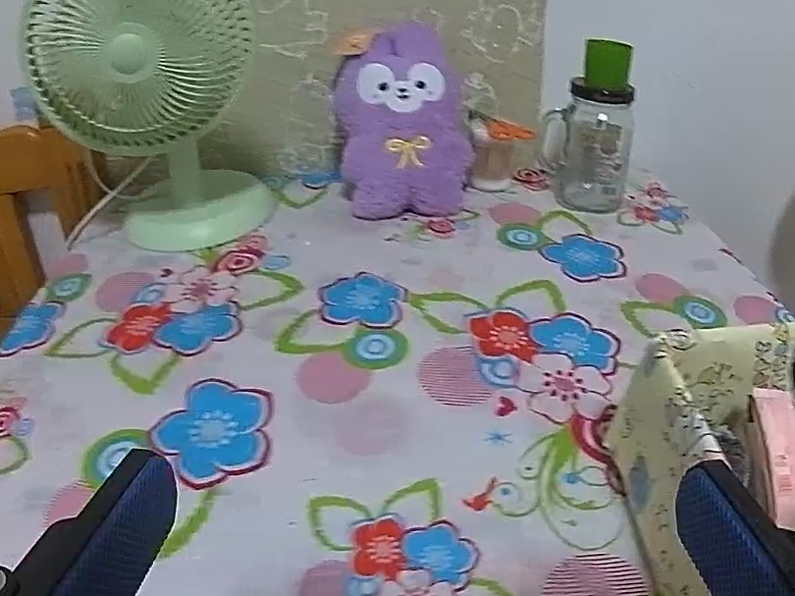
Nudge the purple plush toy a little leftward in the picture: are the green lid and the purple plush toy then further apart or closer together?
further apart
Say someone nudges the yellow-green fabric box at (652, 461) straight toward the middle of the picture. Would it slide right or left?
left
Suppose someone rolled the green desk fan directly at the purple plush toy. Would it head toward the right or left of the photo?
right
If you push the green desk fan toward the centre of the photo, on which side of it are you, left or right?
left
